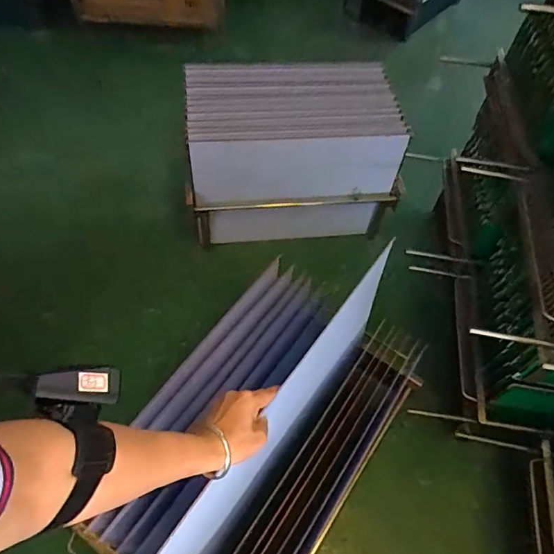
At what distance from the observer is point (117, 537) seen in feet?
2.267

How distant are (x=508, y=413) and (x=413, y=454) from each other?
35.3cm

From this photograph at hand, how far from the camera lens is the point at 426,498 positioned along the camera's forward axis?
4.029 feet

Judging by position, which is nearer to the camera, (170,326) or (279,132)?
(279,132)

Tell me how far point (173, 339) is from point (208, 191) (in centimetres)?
56.3

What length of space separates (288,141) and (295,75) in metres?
0.226

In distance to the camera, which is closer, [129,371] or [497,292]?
[497,292]

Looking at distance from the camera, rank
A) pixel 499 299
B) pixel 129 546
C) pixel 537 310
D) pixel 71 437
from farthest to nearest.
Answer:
pixel 499 299 → pixel 537 310 → pixel 129 546 → pixel 71 437

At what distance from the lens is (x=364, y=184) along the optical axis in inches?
54.47

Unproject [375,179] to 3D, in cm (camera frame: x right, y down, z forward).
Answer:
(29.0, -28.6, 137.1)

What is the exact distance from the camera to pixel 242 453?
510 millimetres

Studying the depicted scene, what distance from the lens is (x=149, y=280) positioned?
155.9 cm

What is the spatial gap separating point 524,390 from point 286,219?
2.683 ft

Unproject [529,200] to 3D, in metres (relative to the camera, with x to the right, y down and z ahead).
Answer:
(0.548, -0.166, 1.004)

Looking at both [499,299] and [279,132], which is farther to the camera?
[279,132]

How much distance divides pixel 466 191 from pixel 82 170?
1171mm

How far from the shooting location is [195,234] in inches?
58.04

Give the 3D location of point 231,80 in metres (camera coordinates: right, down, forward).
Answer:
(-0.126, -0.542, 1.294)

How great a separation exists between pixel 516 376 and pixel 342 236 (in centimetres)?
73.4

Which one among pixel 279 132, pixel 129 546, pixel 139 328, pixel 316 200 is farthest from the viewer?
pixel 139 328

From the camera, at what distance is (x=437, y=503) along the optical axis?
1213 millimetres

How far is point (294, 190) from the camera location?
4.533 feet

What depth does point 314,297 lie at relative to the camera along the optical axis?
96.2 centimetres
